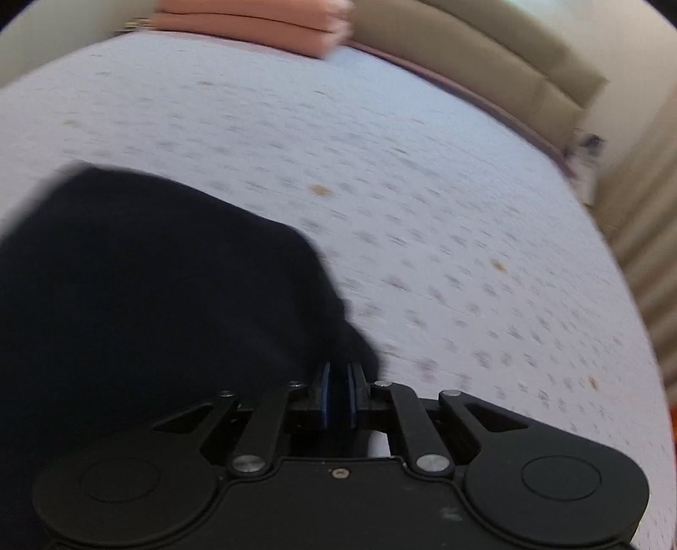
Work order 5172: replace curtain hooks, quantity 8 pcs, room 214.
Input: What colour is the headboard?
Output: The headboard is beige.
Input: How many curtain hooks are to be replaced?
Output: The work order calls for 8 pcs of curtain hooks.
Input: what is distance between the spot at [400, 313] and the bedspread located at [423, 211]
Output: Close to 6.3 inches.
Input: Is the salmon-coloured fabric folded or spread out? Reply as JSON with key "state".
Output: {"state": "folded"}
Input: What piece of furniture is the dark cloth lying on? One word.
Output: Bed
